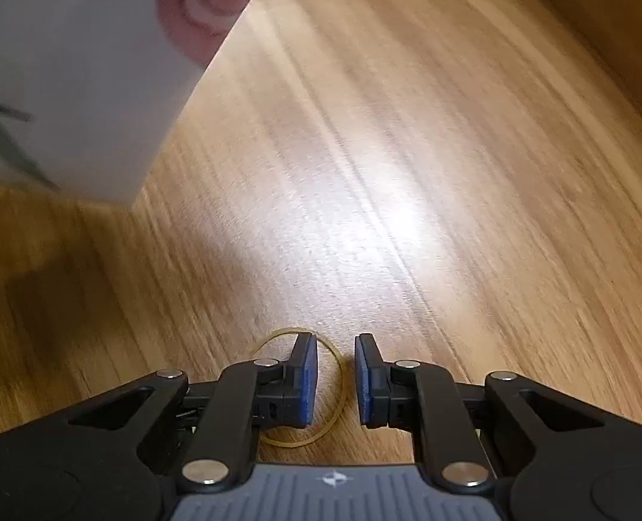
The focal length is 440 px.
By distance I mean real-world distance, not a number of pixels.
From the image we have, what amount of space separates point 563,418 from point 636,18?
298 mm

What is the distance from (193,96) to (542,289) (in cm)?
16.6

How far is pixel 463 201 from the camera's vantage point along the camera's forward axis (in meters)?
0.17

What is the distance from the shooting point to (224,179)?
16.1 centimetres

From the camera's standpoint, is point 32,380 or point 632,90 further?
point 632,90

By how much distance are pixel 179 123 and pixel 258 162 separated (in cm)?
3.7

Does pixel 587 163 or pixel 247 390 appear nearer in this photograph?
pixel 247 390

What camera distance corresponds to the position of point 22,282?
135 mm

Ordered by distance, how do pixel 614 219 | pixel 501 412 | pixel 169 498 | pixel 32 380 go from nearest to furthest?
pixel 169 498 → pixel 501 412 → pixel 32 380 → pixel 614 219

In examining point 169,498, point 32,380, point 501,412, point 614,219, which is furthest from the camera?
point 614,219

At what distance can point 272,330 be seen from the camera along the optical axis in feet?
0.47

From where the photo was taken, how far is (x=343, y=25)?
0.662 feet

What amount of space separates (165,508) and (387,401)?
0.181 feet

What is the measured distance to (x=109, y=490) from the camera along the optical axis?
0.165 ft

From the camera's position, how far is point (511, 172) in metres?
0.18

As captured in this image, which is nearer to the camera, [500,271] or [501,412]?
[501,412]

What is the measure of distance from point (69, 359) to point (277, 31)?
170 mm

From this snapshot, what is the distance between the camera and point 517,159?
18.8cm

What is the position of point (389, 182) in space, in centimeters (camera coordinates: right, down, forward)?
(2.7, -3.1, 17.2)

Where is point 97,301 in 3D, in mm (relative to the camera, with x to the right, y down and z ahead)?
(-77, 15, 138)

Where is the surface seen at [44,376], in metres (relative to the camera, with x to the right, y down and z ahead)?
(-0.095, 0.040, 0.126)

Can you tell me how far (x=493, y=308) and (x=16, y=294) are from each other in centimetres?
17.9

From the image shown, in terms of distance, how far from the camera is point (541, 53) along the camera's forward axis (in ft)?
0.74
